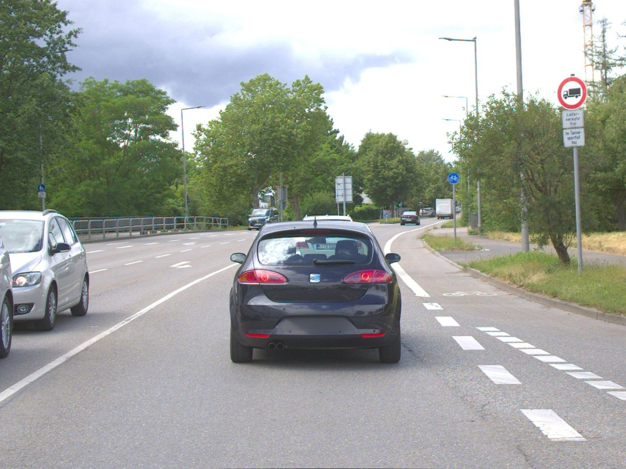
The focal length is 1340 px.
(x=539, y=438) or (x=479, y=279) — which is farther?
(x=479, y=279)

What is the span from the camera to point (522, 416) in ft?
33.5

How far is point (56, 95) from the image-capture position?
68.0m

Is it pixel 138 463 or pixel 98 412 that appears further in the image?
pixel 98 412

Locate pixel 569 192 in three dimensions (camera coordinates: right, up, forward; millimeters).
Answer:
(5216, 851, 27192)

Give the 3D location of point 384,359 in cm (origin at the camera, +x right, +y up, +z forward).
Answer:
(68, -120, 1296)

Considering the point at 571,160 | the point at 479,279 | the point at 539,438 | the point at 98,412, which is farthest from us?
the point at 479,279

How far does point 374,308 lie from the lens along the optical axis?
12506 mm

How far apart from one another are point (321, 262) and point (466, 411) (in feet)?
10.5

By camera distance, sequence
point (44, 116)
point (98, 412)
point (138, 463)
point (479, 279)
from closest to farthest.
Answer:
point (138, 463) → point (98, 412) → point (479, 279) → point (44, 116)

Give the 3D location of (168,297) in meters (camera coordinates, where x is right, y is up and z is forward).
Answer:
(-2.62, -1.13, 24.37)

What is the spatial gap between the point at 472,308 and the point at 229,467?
1370cm

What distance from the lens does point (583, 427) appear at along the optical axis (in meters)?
9.66

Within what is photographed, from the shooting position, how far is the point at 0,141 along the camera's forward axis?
64811mm

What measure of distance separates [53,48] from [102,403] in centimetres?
6320

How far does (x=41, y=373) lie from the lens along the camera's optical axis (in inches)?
501

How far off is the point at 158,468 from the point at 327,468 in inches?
40.2

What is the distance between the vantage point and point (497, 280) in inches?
1154

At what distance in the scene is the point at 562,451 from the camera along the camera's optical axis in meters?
8.68

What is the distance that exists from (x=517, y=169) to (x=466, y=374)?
13.0 meters

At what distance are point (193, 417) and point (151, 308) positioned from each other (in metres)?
11.3

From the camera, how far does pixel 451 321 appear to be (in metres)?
19.0

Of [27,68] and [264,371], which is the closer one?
[264,371]
